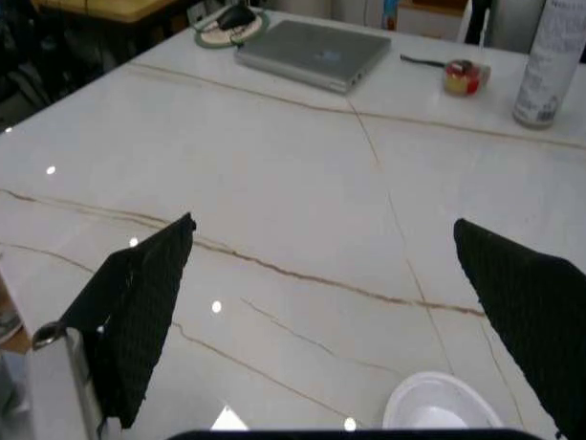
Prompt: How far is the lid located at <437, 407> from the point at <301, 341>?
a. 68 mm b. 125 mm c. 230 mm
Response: b

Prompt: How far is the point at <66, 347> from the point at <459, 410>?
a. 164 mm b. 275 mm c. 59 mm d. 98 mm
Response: b

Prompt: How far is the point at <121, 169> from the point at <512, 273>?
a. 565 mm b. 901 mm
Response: a

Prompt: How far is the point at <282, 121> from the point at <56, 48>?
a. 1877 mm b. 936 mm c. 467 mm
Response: a

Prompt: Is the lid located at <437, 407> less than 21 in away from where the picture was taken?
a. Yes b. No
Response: a

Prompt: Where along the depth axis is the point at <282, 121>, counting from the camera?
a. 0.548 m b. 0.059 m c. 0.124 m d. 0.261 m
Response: a

